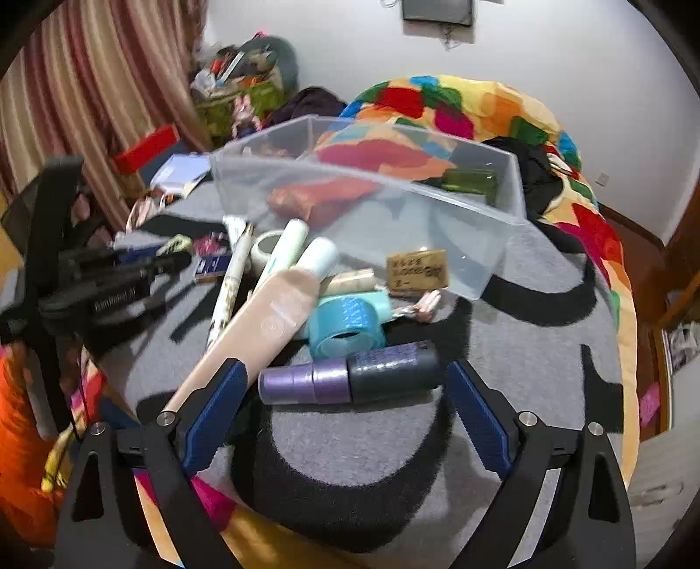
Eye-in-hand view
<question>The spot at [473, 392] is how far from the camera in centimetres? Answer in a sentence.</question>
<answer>As far as I can tell, the spot at [473, 392] is 8.4cm from the camera.</answer>
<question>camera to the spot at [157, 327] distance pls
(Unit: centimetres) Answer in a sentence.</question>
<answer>The spot at [157, 327] has a depth from the camera of 16.5cm.</answer>
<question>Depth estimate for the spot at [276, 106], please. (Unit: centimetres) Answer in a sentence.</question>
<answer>From where the picture was taken, the spot at [276, 106] is about 144.0cm away.</answer>
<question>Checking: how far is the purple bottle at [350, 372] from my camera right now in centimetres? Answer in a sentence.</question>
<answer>From where the picture was taken, the purple bottle at [350, 372] is about 11.8cm away.</answer>
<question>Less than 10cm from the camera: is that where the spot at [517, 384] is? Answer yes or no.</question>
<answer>No.</answer>
